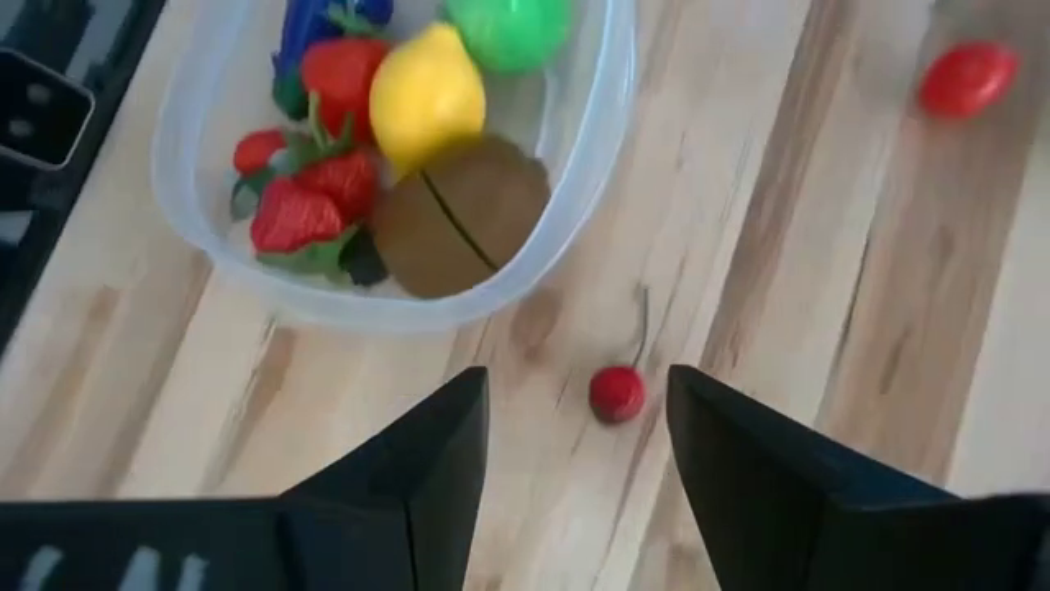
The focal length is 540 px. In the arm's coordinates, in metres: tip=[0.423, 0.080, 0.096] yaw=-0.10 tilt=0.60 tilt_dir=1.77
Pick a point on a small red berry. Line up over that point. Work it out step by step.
Small red berry: pixel (619, 394)
Going straight down, the gripper lands at: (612, 400)
Offset right in the picture ≈ 0.003 m
Offset up in the picture ≈ 0.001 m
Picture right, in the arm's axes = (cos(yaw), sin(yaw)) = (cos(-0.10), sin(-0.10)) = (0.995, -0.100)
Picture up, in the arm's axes = (-sin(yaw), cos(yaw)) = (0.100, 0.995)
Move = offset right × picture right + offset up × picture up = 0.003 × (0.995, -0.100) + 0.001 × (0.100, 0.995) = (0.003, 0.001) m
Goal = tip + move = (0.423, 0.080) + (0.003, 0.001) = (0.426, 0.081) m
Distance to move = √(0.003² + 0.001²) = 0.003 m
Lined up before the move (within 0.02 m)? 0.003 < 0.02, so yes
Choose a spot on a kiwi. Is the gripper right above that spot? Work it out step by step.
Kiwi: pixel (451, 214)
Going straight down, the gripper lands at: (612, 400)
Offset right in the picture ≈ -0.047 m
Offset up in the picture ≈ 0.058 m
Picture right, in the arm's axes = (cos(yaw), sin(yaw)) = (cos(-0.10), sin(-0.10)) = (0.995, -0.100)
Picture up, in the arm's axes = (-sin(yaw), cos(yaw)) = (0.100, 0.995)
Move = offset right × picture right + offset up × picture up = -0.047 × (0.995, -0.100) + 0.058 × (0.100, 0.995) = (-0.041, 0.062) m
Goal = tip + move = (0.423, 0.080) + (-0.041, 0.062) = (0.382, 0.142) m
Distance to move = √((-0.041)² + 0.062²) = 0.074 m
Lined up (within 0.02 m)? 0.074 ≥ 0.02, so no
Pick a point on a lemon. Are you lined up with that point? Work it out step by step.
Lemon: pixel (425, 96)
Going straight down, the gripper lands at: (612, 400)
Offset right in the picture ≈ -0.060 m
Offset up in the picture ≈ 0.106 m
Picture right, in the arm's axes = (cos(yaw), sin(yaw)) = (cos(-0.10), sin(-0.10)) = (0.995, -0.100)
Picture up, in the arm's axes = (-sin(yaw), cos(yaw)) = (0.100, 0.995)
Move = offset right × picture right + offset up × picture up = -0.060 × (0.995, -0.100) + 0.106 × (0.100, 0.995) = (-0.049, 0.111) m
Goal = tip + move = (0.423, 0.080) + (-0.049, 0.111) = (0.374, 0.191) m
Distance to move = √((-0.049)² + 0.111²) = 0.121 m
Lined up (within 0.02 m)? 0.121 ≥ 0.02, so no
